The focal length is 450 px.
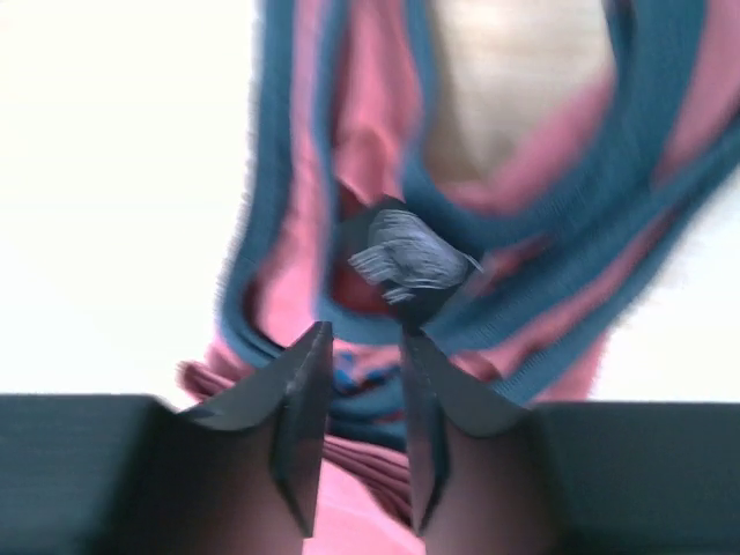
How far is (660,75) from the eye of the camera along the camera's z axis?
135 mm

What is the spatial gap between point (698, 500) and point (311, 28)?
0.20m

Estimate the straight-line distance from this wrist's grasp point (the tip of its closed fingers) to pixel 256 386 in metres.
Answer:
0.06

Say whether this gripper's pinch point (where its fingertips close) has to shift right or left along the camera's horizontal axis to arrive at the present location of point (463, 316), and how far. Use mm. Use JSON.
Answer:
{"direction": "right", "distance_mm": 38}

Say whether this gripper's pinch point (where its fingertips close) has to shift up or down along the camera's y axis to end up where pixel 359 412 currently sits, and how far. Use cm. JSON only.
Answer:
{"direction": "down", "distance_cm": 4.6}

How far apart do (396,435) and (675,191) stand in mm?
149

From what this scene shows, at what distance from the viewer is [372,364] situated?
0.671 feet

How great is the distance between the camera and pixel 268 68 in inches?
7.91

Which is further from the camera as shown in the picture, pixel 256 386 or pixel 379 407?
pixel 379 407

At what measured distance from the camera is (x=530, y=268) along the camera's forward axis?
0.17 m

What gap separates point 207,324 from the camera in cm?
26.9

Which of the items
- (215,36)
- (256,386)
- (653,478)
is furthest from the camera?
(215,36)

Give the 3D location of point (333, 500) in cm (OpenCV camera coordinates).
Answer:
(-2.0, 11.6, 23.4)

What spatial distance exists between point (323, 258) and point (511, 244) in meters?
0.09

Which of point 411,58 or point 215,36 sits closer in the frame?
point 411,58

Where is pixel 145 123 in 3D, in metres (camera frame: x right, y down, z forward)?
(-0.126, -0.086, 0.250)

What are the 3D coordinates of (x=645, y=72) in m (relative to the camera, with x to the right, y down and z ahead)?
(0.083, -0.062, 0.136)

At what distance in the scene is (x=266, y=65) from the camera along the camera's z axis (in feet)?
0.66

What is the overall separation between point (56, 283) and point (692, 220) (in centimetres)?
40.2

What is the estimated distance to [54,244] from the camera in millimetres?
331

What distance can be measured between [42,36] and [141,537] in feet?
1.13

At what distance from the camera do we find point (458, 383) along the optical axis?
0.09 m

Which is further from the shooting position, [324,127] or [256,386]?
[324,127]

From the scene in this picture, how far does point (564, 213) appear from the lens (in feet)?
0.52

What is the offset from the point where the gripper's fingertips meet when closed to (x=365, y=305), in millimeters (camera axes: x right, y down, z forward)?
(0, -5, 51)

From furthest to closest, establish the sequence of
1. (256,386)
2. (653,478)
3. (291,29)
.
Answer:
1. (291,29)
2. (256,386)
3. (653,478)

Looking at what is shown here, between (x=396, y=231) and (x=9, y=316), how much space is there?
1.371 ft
